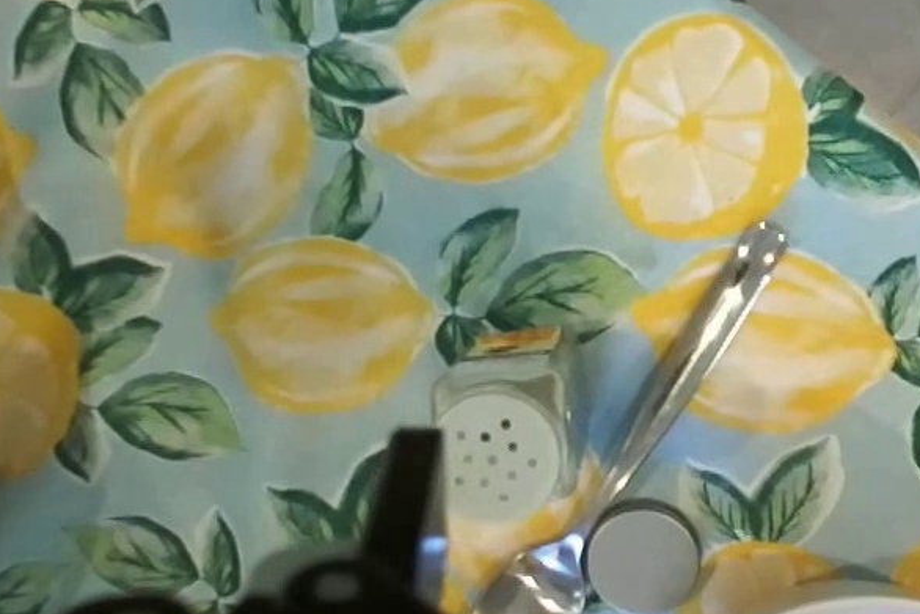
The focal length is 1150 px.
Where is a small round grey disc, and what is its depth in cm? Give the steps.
Position in the image: (639, 562)
Edges: (584, 557), (700, 557)
Size in pixels = 700 - 584 = 116 px
Actual size ~ 4.3 cm
Depth = focal length * actual size / size in pixels = 1150 * 4.3 / 116 = 42.6 cm
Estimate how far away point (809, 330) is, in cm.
42.1
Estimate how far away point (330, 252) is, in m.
0.432
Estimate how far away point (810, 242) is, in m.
0.415
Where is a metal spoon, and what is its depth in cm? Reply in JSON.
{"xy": [534, 597], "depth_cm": 42.9}
